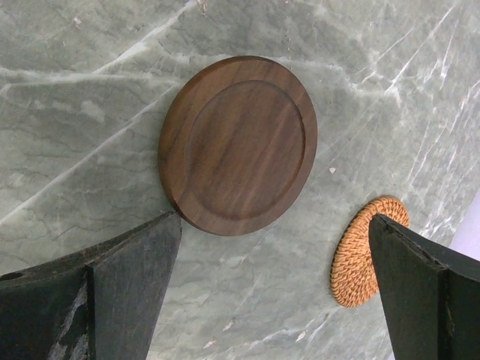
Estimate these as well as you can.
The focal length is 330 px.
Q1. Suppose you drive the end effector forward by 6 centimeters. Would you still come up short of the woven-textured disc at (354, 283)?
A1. No

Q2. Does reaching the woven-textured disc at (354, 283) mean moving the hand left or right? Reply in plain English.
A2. Right, judging by the image.

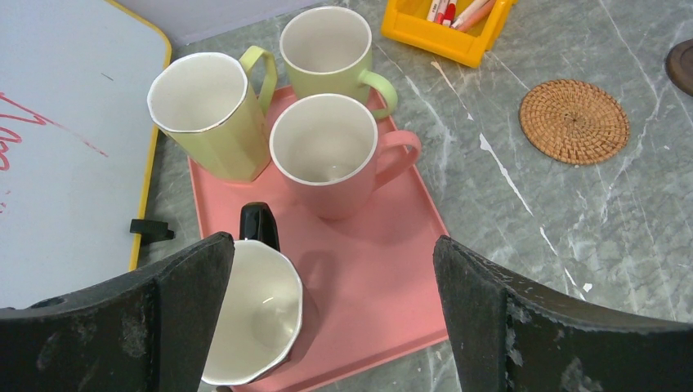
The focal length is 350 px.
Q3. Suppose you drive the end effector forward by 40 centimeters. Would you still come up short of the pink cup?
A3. No

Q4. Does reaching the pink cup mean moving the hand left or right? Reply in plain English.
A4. Left, judging by the image.

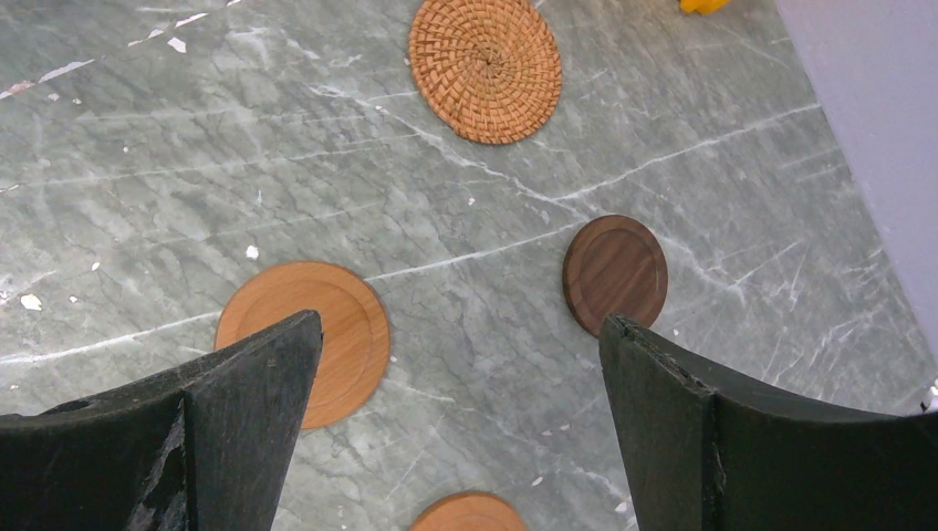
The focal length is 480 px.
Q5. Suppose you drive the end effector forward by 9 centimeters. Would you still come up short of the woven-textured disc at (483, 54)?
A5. Yes

